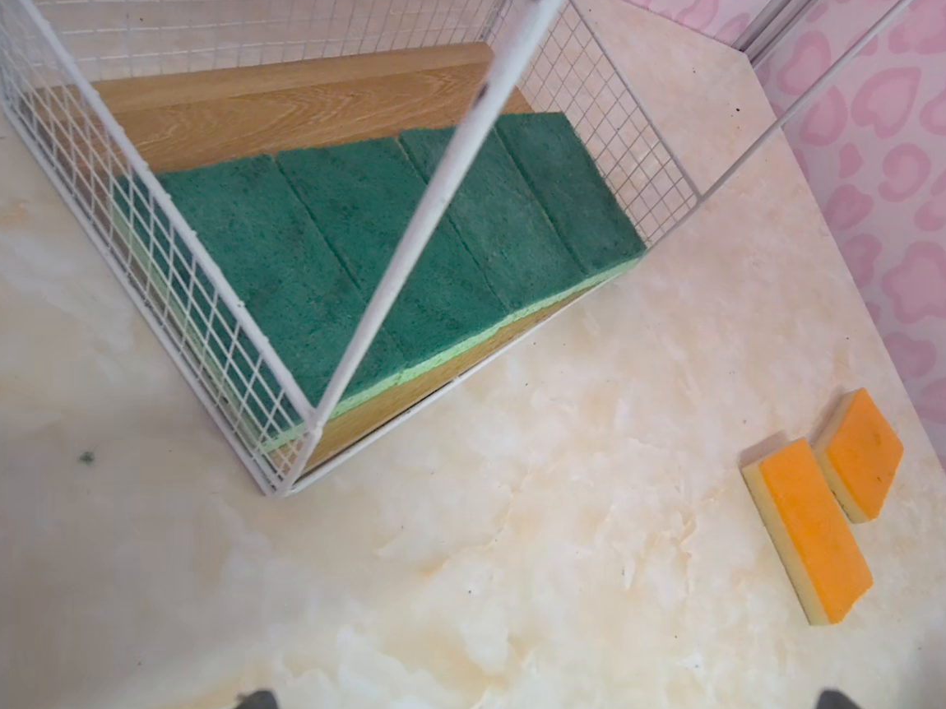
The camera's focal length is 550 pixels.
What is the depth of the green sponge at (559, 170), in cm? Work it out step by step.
Actual size ≈ 11.7 cm
Edge pixels: (524, 114), (621, 269)
Apparent size = √((621 − 524)² + (269 − 114)²) = 183 px
Distance = focal length × actual size / apparent size = 550 × 11.7 / 183 = 35.2 cm
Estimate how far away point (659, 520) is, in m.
0.36
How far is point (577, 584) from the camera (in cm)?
30.6
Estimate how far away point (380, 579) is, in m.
0.25
